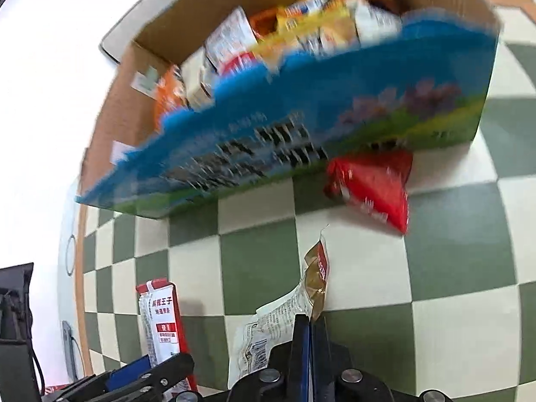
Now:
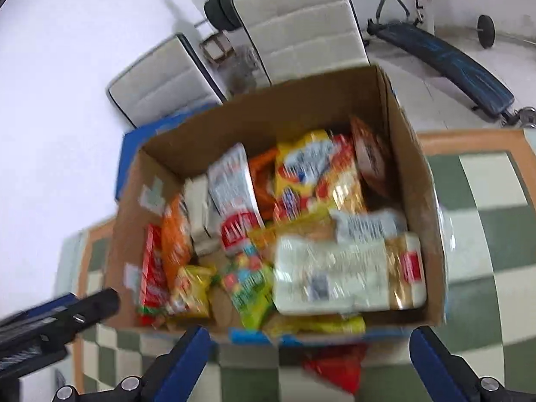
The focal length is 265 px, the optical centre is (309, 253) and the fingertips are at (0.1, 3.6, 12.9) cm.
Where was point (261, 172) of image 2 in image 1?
[261, 22]
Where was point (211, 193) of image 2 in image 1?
[209, 55]
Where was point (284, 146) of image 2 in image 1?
[285, 5]
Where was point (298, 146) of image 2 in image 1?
[301, 0]
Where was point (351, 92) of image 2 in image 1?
out of view
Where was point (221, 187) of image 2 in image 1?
[218, 44]
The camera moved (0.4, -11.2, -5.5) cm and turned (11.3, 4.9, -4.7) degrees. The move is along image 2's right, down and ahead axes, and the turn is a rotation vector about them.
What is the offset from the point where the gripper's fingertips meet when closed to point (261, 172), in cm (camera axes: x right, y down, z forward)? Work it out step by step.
Same point in image 1: (261, 22)
Lens distortion: too large to triangulate
Estimated depth: about 29.5 cm
Right of the camera: about -5.6 cm
Down from the camera: about -9.5 cm
Offset = (right, down, depth) - fingertips = (-5.6, -9.5, 29.5) - (0.1, 3.6, 12.9) = (-5.7, -13.1, 16.6) cm
Between the fingers? no
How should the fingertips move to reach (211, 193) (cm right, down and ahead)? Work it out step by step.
Same point in image 1: (209, 55)
Lens distortion: too large to triangulate
Estimated depth: about 30.6 cm
Right of the camera: about -12.1 cm
Down from the camera: about -7.5 cm
Offset = (right, down, depth) - fingertips = (-12.1, -7.5, 30.6) - (0.1, 3.6, 12.9) = (-12.2, -11.1, 17.7) cm
Between the fingers? no
